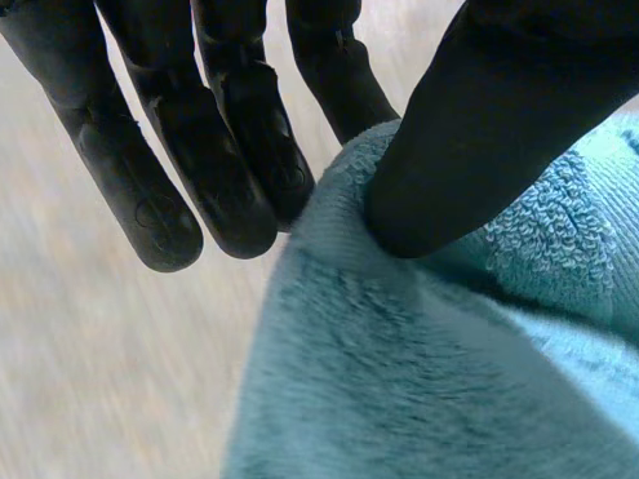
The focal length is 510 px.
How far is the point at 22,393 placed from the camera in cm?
61.6

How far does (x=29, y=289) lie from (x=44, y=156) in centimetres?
17.4

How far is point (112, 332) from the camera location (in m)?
0.648

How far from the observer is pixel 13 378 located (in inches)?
24.25

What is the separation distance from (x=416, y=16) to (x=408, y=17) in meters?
0.013

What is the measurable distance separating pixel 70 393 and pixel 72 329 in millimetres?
81

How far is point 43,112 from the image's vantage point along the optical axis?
2.153 ft

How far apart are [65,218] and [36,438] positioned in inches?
11.10

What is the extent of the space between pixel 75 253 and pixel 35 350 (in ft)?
0.435

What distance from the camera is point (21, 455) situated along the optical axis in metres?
0.609

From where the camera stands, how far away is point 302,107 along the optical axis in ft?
2.420

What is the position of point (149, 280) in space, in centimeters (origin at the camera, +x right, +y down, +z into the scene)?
(-22.7, 5.5, 66.5)

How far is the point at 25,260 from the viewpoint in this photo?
0.633 meters

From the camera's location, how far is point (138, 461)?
63.8cm

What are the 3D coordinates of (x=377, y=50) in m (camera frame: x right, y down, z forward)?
(0.086, -0.282, 0.773)

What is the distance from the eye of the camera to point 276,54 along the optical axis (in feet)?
2.415

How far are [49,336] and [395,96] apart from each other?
58.8 cm

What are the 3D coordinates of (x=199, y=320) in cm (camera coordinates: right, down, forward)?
(-16.2, 11.0, 67.4)
